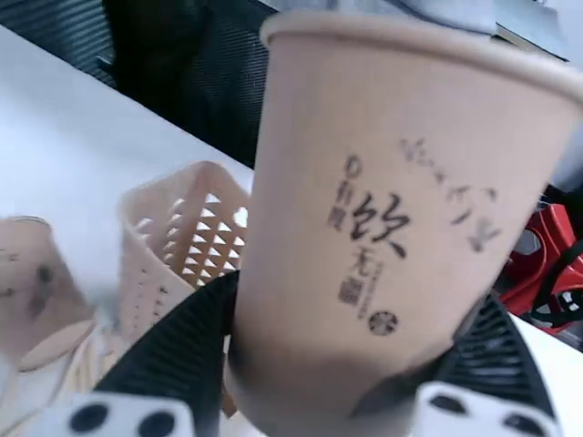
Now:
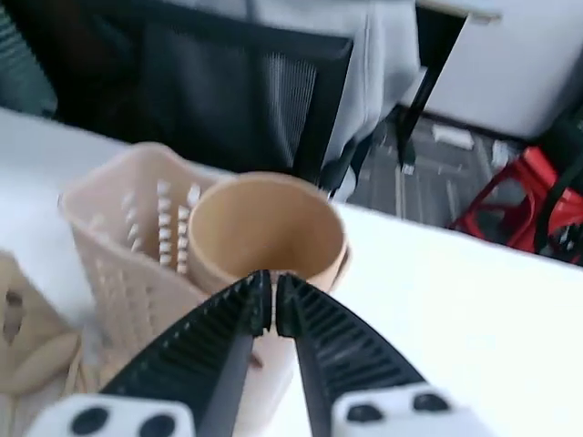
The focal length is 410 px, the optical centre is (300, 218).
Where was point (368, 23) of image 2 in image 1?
hidden
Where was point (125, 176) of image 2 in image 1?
[181, 183]
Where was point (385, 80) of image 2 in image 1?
hidden
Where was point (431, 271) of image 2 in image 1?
hidden
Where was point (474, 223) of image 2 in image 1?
hidden
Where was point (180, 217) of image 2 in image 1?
[219, 231]
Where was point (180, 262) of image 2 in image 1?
[205, 270]
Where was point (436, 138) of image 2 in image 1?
hidden
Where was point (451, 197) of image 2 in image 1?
hidden
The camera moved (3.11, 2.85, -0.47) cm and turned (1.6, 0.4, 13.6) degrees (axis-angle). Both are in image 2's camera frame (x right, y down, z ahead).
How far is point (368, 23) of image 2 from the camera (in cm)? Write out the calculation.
Match in image 1: hidden, so can't triangulate
Depth by eye ~ 57.3 cm
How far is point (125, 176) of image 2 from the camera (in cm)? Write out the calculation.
Match in image 1: (181, 183)
Lens distortion: small
Corrected for the turn = (181, 183) rotated by (-1.6, -0.4, -13.6) degrees = (174, 224)
Disparity in x = 174 - 125 = 49 px
Pixels from centre = 174 - 300 = -126 px
Depth = (focal length * move right - pixels from centre * move ahead) / disparity = (410 * 3.11 - (-126) * (-0.47)) / 49 = (1275.1 - 59.22) / 49 = 1215.88 / 49 = 24.8 cm
